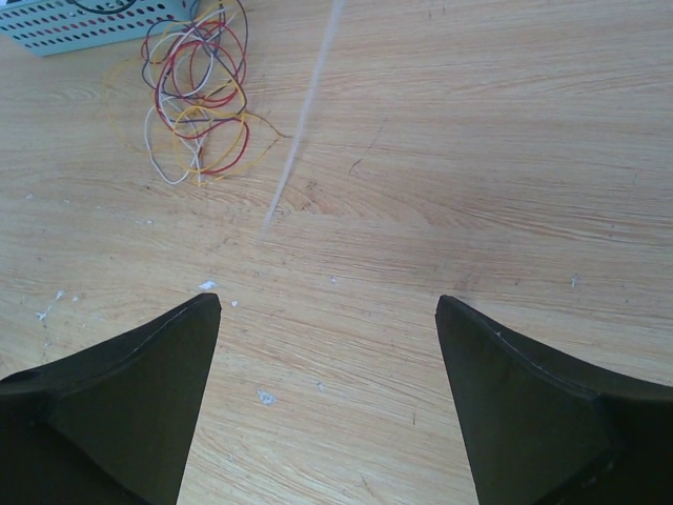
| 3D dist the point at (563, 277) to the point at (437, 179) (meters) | 0.119 |
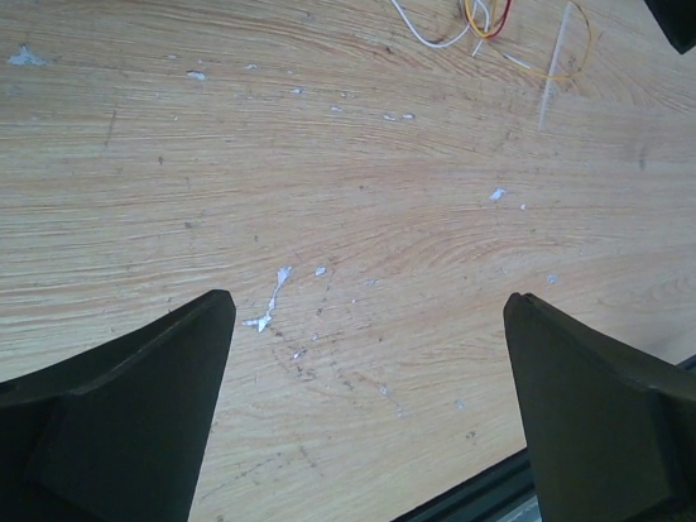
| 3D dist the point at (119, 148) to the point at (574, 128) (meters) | 0.353 |
